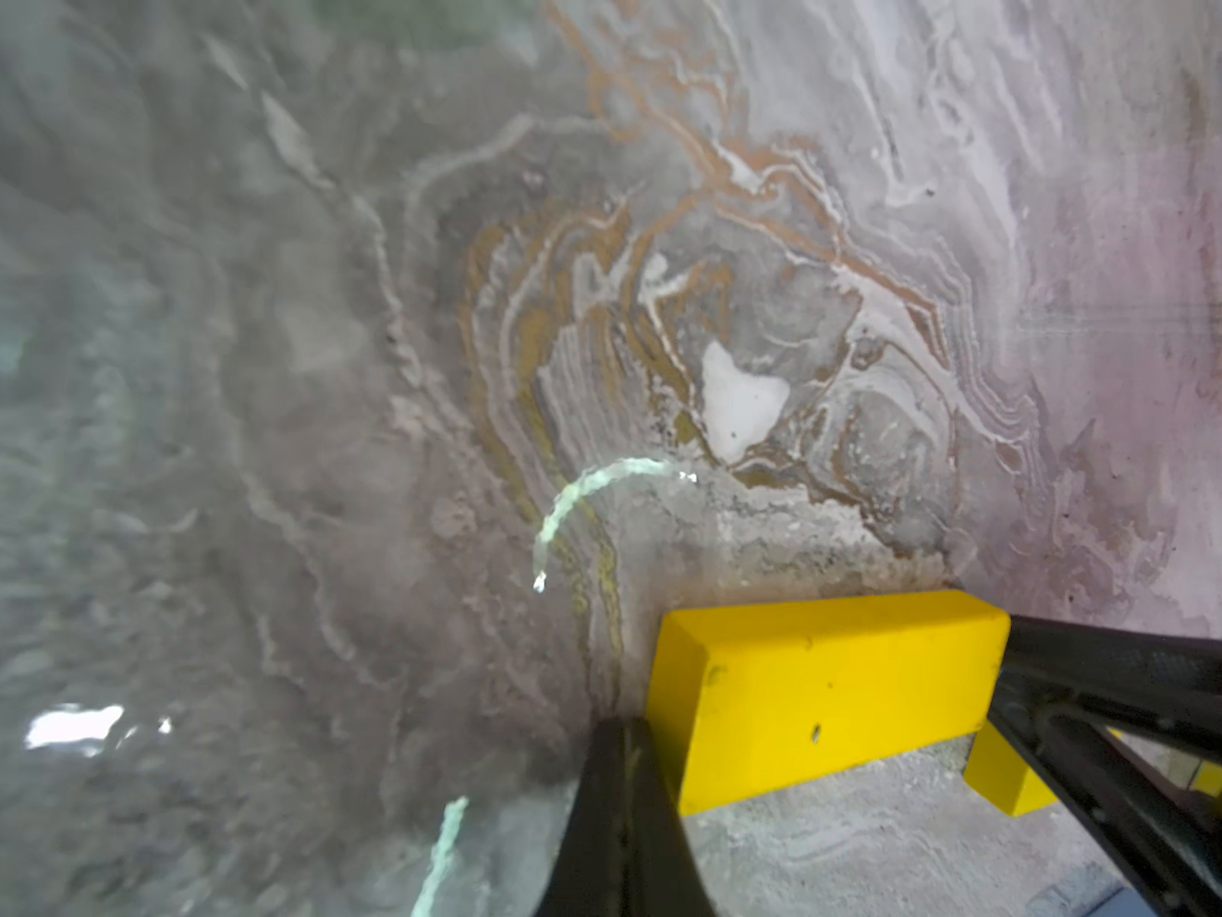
Estimate the yellow block located at [794, 689]'s real width, not how big it looks in the image. Answer in centimeters. Tell me briefly.
Answer:
About 3.3 centimeters across.
I want to know how far the yellow block located at [794, 689] is from the camera. Answer in centimeters. Tell me briefly.
Answer:
It's about 9.3 centimeters away.
